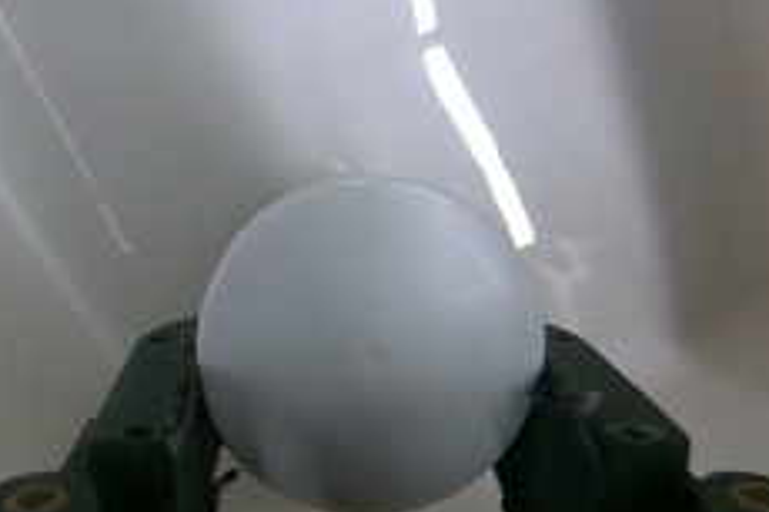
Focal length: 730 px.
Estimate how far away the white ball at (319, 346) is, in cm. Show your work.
Real size ≈ 4.2 cm
Endpoints: (198, 346), (543, 346)
Size in the image = 543 - 198 = 345 px
Distance = focal length × real size / size in the image = 730 × 4.2 / 345 = 8.9 cm
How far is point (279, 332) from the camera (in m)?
0.088
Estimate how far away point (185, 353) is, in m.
0.095
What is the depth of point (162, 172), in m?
0.141
